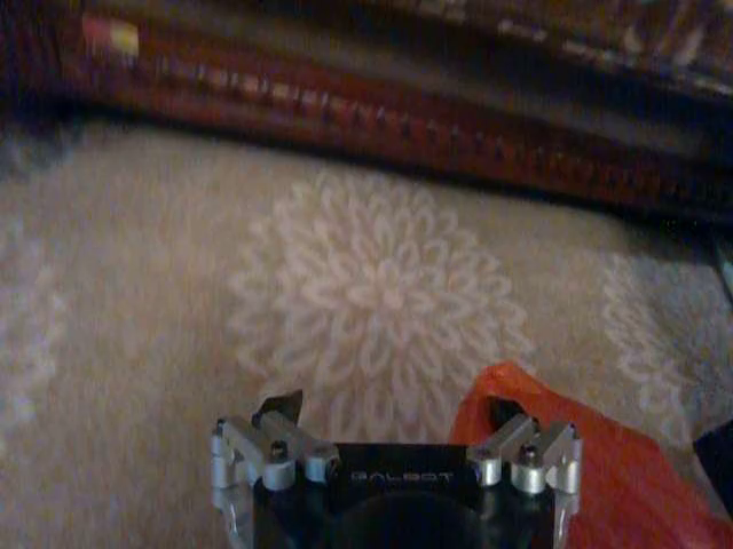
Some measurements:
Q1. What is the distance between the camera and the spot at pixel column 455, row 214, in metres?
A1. 0.698 m

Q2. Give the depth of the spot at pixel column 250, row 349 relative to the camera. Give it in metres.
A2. 0.446 m

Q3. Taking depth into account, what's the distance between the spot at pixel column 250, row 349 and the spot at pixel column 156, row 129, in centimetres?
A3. 34.6 cm

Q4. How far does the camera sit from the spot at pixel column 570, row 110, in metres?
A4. 0.600 m

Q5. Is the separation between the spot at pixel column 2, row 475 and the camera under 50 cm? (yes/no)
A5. yes

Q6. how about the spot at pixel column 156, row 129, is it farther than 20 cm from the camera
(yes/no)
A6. yes

